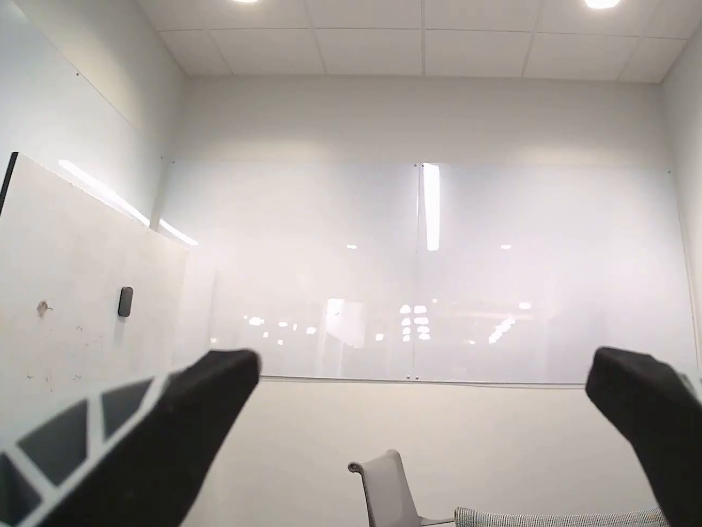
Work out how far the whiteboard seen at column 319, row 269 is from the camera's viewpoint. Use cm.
That's 282 centimetres.
